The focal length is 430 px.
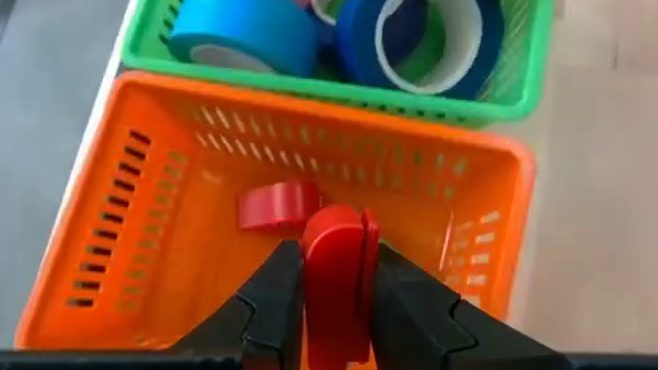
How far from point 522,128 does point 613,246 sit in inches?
2.29

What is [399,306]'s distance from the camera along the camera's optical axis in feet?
0.251

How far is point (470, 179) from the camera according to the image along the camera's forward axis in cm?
15.9

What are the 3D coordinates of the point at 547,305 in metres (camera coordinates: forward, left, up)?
(0.173, -0.085, -0.047)

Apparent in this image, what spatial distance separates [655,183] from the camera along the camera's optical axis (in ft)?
0.585

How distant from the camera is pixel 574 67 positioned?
0.642ft

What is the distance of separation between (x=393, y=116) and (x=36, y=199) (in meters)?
1.328

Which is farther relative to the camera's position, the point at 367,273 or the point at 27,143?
the point at 27,143

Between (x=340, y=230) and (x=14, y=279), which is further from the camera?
(x=14, y=279)

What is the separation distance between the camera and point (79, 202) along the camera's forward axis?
15.2 cm

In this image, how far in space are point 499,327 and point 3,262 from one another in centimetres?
142.2

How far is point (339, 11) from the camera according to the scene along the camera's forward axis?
0.585 ft

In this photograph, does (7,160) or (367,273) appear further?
(7,160)

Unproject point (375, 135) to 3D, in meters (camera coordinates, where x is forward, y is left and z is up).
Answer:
(0.151, -0.016, 0.017)

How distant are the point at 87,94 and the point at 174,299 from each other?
125.9cm

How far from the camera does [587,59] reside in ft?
0.641

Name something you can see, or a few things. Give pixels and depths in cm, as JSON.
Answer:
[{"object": "orange basket", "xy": [135, 230], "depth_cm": 17.8}, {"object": "small red remover", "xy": [335, 283], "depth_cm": 9.2}]

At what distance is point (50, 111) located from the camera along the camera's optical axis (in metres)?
1.238
